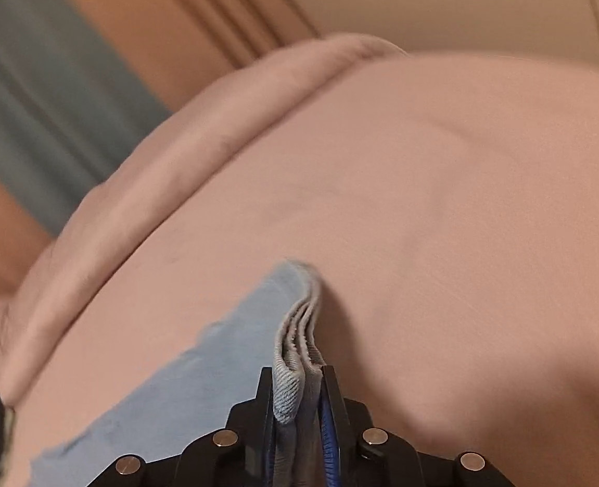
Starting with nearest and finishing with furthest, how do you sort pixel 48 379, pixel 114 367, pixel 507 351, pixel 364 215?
1. pixel 507 351
2. pixel 364 215
3. pixel 114 367
4. pixel 48 379

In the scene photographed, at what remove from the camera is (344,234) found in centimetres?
23.7

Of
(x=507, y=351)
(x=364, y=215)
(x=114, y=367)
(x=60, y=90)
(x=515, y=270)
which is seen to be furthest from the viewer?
(x=60, y=90)

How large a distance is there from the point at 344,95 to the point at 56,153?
1.169 meters

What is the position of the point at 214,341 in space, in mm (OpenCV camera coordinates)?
(-67, 75, 235)

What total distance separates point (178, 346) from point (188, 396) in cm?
5.9

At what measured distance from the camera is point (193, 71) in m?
1.174

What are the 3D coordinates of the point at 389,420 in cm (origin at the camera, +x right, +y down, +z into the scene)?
(4.1, 7.8, 12.4)

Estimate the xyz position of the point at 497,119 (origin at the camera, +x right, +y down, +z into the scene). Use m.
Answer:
(0.179, -0.121, 0.238)

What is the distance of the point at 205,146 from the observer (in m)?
0.550

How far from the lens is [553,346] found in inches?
3.97

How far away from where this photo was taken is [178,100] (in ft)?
3.910

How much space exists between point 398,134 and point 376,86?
7.68 inches

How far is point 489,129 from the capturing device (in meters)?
0.234

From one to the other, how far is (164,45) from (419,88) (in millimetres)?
1180

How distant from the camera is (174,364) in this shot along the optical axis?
24.3cm

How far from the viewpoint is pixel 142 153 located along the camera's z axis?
919mm

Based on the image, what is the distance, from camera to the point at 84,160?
106.5 centimetres

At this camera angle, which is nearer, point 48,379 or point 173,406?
point 173,406

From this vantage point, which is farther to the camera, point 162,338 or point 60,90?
point 60,90

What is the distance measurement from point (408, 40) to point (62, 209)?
145.2cm

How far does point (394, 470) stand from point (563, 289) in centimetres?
12.3

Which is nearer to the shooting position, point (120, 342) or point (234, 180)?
point (120, 342)
